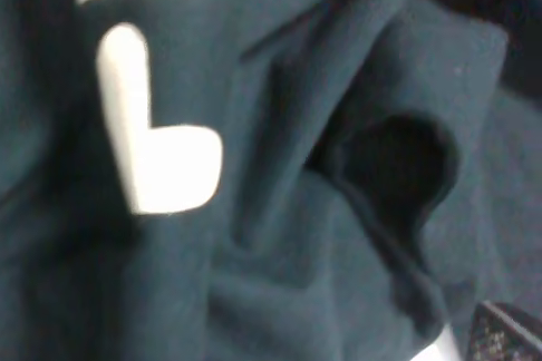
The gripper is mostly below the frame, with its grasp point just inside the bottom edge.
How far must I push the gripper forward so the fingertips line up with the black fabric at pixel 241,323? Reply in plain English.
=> Along the gripper's pointing direction, the black fabric at pixel 241,323 lies ahead of the fingertips by 0.061 metres.
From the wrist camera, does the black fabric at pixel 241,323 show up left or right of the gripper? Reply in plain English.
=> Aligning the TCP with the black fabric at pixel 241,323 requires a shift to the right.
